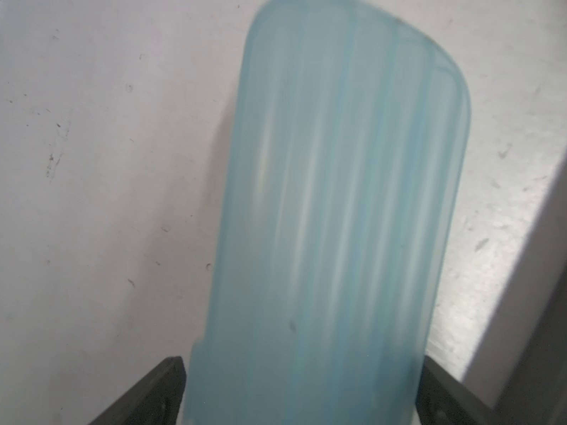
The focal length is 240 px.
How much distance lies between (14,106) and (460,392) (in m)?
0.25

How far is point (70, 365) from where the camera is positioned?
0.14 metres

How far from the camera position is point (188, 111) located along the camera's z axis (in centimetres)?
11.8

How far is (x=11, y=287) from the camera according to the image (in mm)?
143

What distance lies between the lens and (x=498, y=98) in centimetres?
9.3

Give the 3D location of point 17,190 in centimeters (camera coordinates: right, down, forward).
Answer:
(-16.6, -1.3, 14.1)

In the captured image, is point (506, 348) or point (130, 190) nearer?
point (506, 348)

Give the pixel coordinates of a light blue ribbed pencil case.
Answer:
(336, 220)

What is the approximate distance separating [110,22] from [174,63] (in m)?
0.05

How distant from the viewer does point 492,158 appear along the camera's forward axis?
9.3 cm

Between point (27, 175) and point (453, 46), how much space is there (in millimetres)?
231

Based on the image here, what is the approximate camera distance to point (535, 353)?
0.09m

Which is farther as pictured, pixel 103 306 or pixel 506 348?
pixel 103 306

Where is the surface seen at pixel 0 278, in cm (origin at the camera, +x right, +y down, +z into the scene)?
(-18.4, 4.0, 14.5)

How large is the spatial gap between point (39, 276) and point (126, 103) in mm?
114

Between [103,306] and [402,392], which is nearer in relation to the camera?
[402,392]

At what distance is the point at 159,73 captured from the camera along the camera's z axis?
121mm

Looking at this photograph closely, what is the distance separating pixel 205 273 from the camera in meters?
0.12
